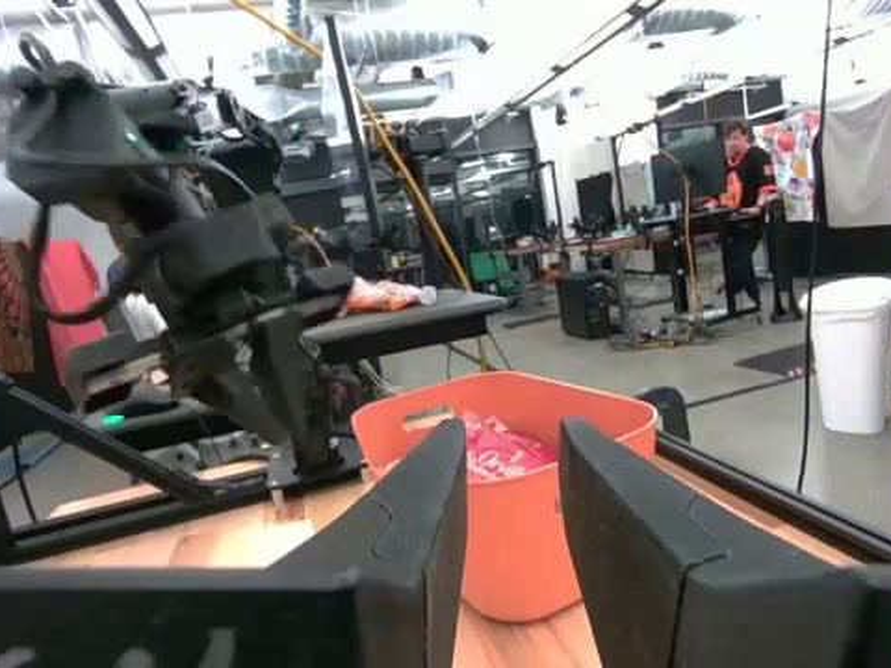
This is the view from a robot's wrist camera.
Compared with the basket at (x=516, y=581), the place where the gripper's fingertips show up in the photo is higher.
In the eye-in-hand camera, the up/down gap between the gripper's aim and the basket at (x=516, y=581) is 25 cm down.
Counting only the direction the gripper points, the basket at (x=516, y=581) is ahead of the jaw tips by 23 cm.
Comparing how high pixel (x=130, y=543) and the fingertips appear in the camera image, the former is lower.
